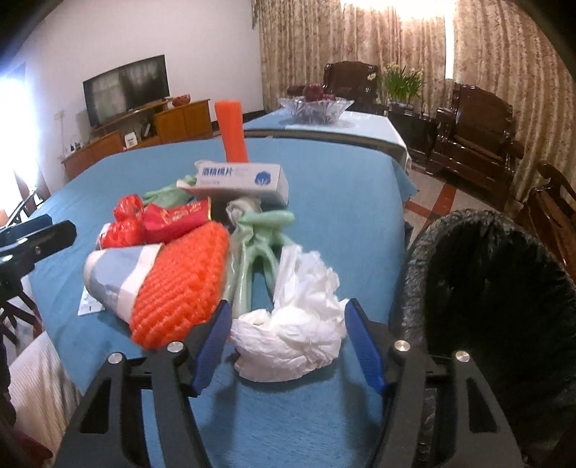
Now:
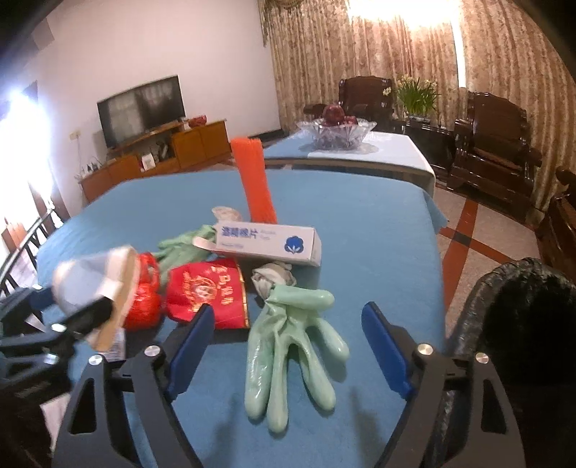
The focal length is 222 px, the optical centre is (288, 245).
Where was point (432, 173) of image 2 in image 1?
[404, 147]
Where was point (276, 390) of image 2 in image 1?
[240, 290]
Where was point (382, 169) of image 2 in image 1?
[356, 141]
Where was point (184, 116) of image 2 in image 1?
[168, 95]
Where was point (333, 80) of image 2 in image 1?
[320, 63]
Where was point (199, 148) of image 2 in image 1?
[182, 126]
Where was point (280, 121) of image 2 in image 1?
[264, 102]
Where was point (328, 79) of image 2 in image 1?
[315, 63]
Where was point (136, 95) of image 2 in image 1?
[121, 74]
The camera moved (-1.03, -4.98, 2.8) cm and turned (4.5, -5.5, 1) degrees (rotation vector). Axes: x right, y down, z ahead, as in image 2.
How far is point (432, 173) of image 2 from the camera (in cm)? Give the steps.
Same point in image 1: (404, 147)
Lens distortion: too large to triangulate
Estimated depth ≈ 45.9 cm
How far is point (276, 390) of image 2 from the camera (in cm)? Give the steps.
Same point in image 1: (240, 290)
Lens distortion: too large to triangulate
Estimated depth ≈ 12.1 cm
